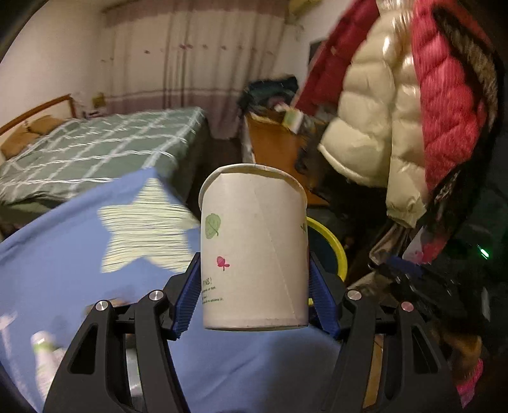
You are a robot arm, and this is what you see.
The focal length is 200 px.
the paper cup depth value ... 85 mm
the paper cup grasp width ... 58 mm
